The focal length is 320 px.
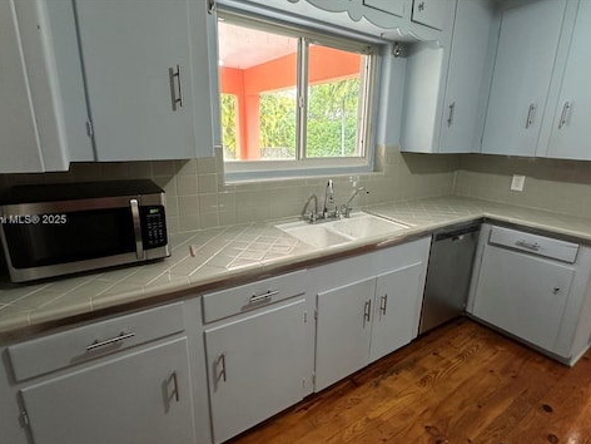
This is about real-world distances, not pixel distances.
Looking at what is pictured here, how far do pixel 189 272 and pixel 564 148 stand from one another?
7.86 feet

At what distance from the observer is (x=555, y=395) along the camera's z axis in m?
1.83

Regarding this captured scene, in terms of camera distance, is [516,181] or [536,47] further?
[516,181]

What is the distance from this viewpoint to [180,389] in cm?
130

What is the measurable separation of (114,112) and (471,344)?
8.42ft

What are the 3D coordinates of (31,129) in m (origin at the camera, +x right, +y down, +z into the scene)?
(-0.77, -0.27, 0.97)

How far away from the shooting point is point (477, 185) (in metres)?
2.77

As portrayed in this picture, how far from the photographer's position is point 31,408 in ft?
3.45

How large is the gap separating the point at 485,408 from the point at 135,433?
5.78 feet

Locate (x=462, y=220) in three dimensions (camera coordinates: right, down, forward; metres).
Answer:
(1.15, -0.01, 2.16)

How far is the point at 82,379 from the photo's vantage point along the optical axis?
111 centimetres

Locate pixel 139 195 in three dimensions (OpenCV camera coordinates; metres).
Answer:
(-0.59, -0.10, 1.24)

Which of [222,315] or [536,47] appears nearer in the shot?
[222,315]

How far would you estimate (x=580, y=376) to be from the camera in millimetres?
1967

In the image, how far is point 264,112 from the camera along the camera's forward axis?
2148 millimetres

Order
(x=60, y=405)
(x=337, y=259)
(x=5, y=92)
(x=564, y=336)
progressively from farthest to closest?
(x=564, y=336), (x=337, y=259), (x=60, y=405), (x=5, y=92)

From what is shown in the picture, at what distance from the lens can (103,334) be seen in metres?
1.10

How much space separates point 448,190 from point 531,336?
134 centimetres

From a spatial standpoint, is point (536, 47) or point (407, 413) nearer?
point (407, 413)

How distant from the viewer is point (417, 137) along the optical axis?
7.65 feet

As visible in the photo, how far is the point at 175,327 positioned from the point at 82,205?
555mm

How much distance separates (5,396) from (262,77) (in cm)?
241

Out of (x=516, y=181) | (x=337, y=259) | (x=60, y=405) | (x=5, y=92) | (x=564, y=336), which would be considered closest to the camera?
(x=5, y=92)
